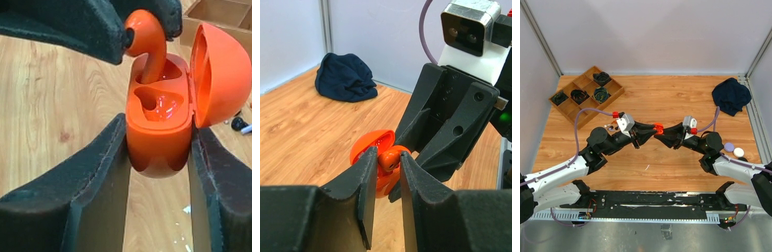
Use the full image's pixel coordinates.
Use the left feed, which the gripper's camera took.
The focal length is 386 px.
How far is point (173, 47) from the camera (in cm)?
61.4
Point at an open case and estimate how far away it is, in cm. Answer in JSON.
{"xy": [217, 74], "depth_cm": 10.9}
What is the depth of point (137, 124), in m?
0.112
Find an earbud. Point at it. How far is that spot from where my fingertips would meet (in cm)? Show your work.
Where the fingertips would meet: at (160, 124), depth ≈ 14.9 cm
Earbud: at (147, 45), depth ≈ 12.2 cm
Ahead = object depth - fingertip depth = 12.2 - 14.9 = -2.7 cm
Right of the fingertips ≈ -0.3 cm
Down from the fingertips ≈ -2.8 cm
Distance = sqrt(ahead^2 + right^2 + down^2) = sqrt((-2.7)^2 + (-0.3)^2 + (-2.8)^2) = 3.9 cm
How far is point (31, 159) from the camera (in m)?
0.426
